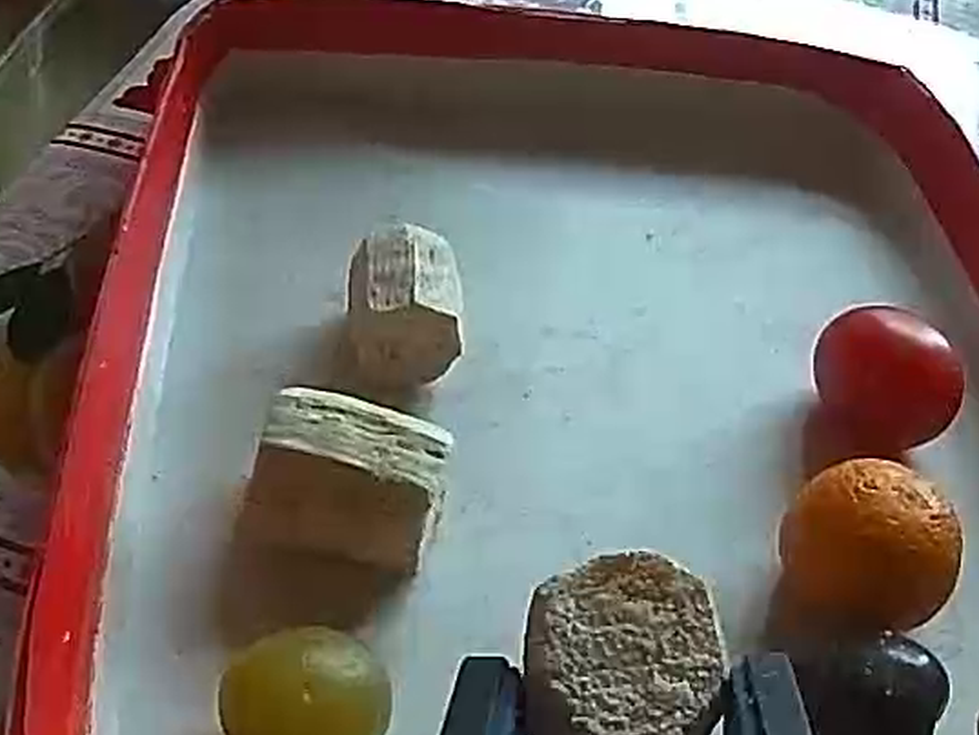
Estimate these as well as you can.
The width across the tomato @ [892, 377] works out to 3.4 cm.
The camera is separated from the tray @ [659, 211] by 28.8 cm.
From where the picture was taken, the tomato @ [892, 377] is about 23.3 cm away.
